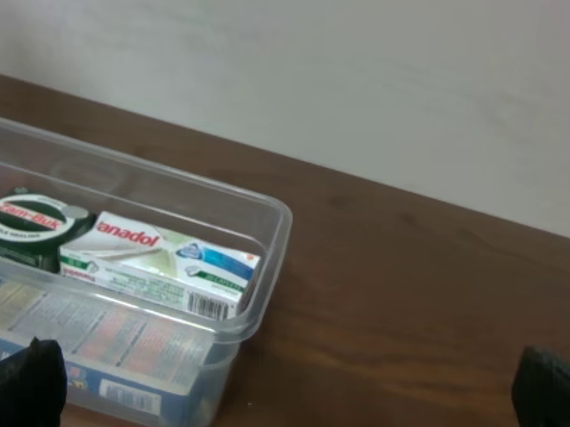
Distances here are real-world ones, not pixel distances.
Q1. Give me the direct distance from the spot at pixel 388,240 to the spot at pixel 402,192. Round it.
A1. 14 centimetres

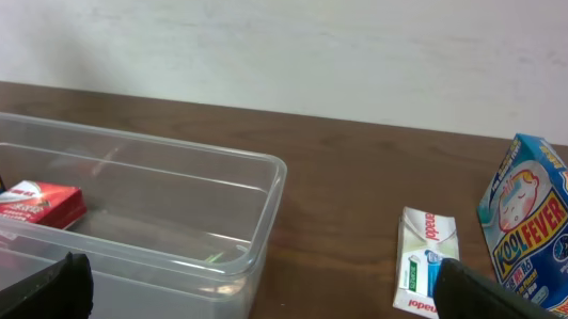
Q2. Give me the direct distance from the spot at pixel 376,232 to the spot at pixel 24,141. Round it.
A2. 37 centimetres

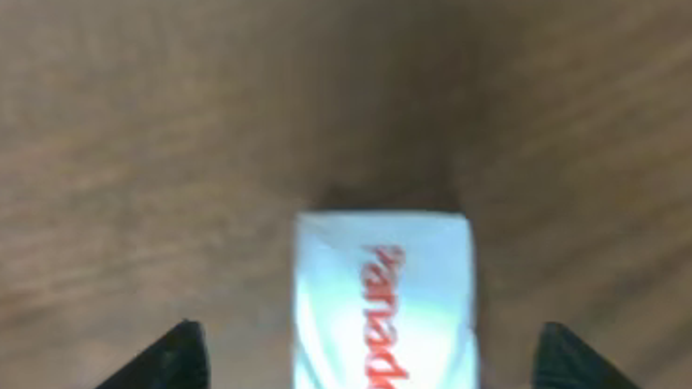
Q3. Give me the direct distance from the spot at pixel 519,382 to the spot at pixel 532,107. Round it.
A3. 9 centimetres

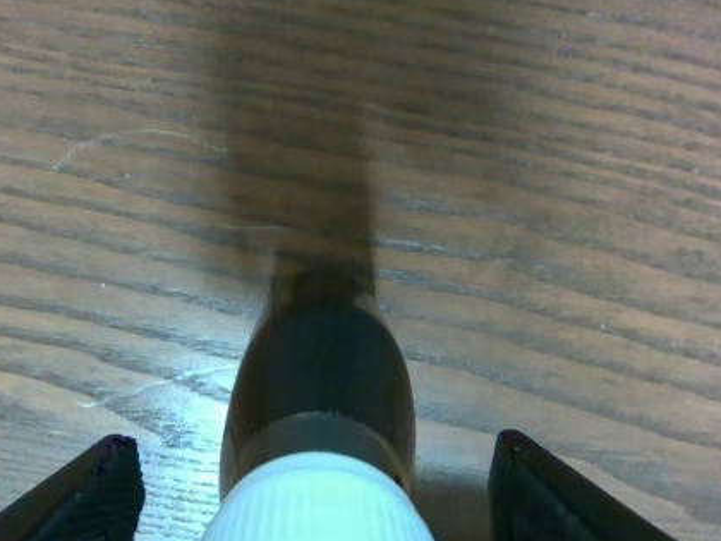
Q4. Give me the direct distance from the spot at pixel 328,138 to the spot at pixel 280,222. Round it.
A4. 3 centimetres

